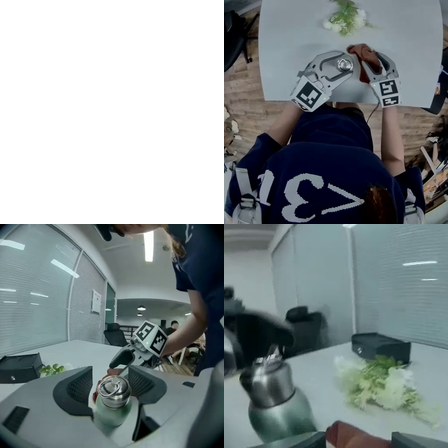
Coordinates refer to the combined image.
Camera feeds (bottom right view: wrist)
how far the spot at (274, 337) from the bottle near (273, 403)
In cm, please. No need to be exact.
~9 centimetres
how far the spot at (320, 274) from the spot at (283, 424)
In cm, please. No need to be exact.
~153 centimetres
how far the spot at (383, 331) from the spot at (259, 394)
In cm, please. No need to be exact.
~93 centimetres
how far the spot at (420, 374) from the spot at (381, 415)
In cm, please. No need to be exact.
~22 centimetres
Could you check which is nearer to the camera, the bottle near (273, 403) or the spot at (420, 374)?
the bottle near (273, 403)
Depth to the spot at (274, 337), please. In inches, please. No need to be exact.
~7 inches
